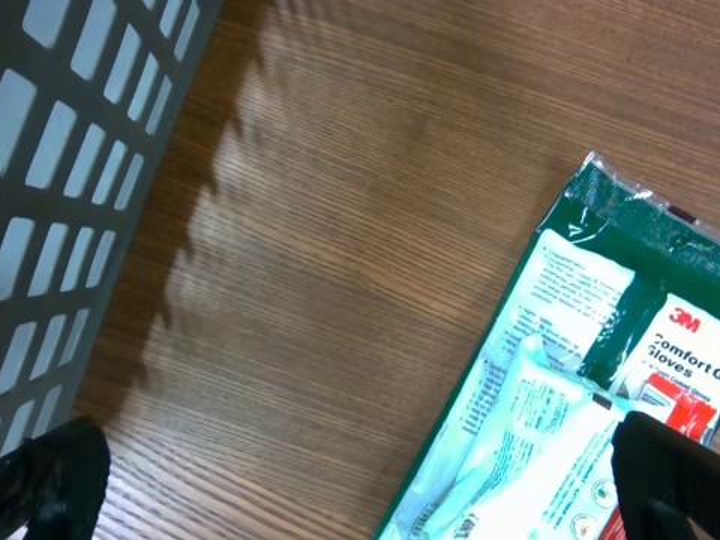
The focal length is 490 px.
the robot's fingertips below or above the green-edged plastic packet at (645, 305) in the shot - below
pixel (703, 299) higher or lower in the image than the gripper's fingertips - higher
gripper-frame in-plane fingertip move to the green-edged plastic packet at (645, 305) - right by 149mm and down by 55mm
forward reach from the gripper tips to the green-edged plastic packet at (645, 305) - 149mm
